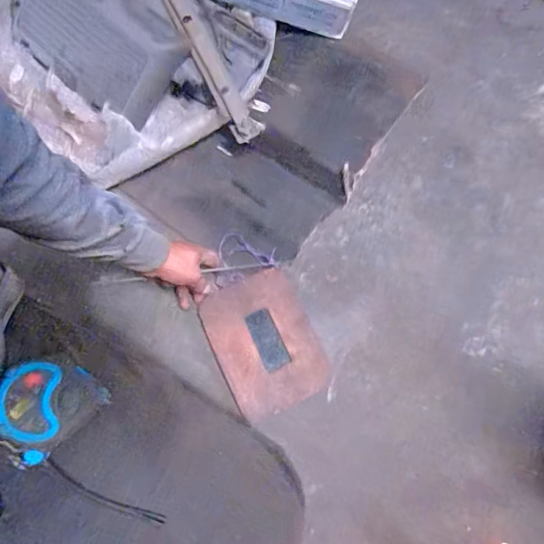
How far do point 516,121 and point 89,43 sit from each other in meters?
0.821

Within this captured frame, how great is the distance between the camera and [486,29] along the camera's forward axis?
98.0 centimetres

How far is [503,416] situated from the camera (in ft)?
2.373

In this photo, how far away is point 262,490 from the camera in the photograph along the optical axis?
478 millimetres

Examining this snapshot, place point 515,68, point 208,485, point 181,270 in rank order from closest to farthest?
point 208,485
point 181,270
point 515,68

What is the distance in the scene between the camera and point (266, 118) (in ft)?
2.851

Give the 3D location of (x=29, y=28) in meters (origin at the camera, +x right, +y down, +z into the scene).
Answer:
(-0.472, -0.474, 0.868)

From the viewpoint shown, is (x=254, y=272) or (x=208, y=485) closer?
(x=208, y=485)

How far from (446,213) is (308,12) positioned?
0.460 meters

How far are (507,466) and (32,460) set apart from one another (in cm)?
65.8

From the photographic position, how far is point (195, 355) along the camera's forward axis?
0.752m

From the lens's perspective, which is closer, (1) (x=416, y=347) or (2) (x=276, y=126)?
(1) (x=416, y=347)

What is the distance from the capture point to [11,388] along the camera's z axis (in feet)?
1.269

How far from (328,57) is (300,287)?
479 mm

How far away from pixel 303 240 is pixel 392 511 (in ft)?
1.442

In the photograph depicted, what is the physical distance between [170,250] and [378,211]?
39.5 cm

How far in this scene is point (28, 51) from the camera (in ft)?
2.840

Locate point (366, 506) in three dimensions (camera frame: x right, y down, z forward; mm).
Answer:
(138, 346, 684)

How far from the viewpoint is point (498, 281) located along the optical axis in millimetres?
807

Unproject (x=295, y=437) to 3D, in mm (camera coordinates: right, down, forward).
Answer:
(35, 253, 703)

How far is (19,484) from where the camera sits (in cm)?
39.9

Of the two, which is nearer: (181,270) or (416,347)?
(181,270)

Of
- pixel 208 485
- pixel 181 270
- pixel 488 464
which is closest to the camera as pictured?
pixel 208 485
